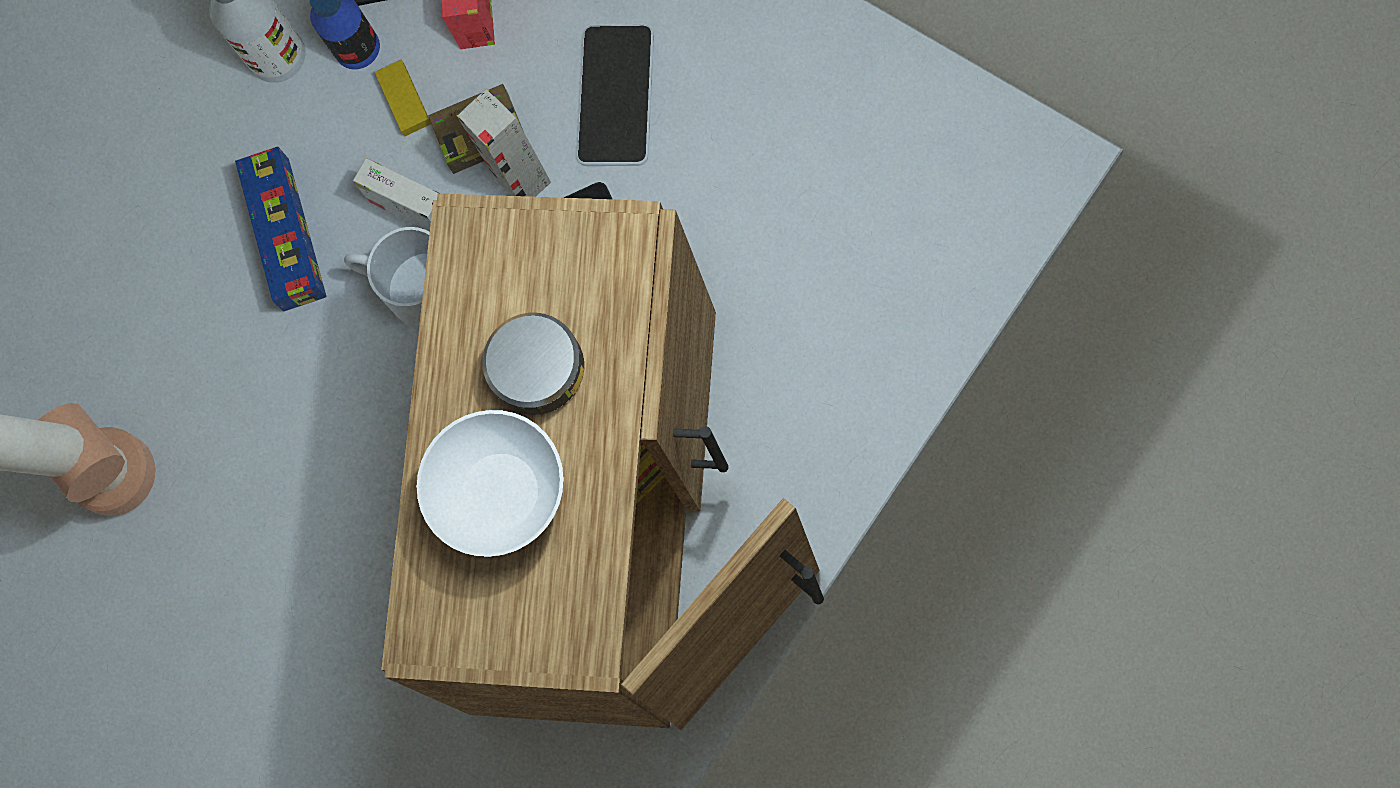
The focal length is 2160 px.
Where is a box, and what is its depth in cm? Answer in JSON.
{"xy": [503, 146], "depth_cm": 213.2}
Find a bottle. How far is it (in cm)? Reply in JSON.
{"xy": [345, 32], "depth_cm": 225.8}
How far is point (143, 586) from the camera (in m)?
2.231
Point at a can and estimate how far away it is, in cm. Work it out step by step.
Position in the image: (533, 363)
Edge pixels: (497, 327), (569, 399)
Size in the image = sqrt((569 - 497)^2 + (399 - 327)^2) = 102 px
Real size: about 9.0 cm
Depth = focal length * real size / size in the image = 2160 * 9.0 / 102 = 190.6 cm
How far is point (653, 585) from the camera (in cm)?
215.7
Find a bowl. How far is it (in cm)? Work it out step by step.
Position in the image: (490, 483)
Edge pixels: (417, 483), (562, 483)
Size in the image = 562 - 417 = 145 px
Real size: about 12.4 cm
Depth = focal length * real size / size in the image = 2160 * 12.4 / 145 = 184.7 cm
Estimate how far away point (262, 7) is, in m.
2.225
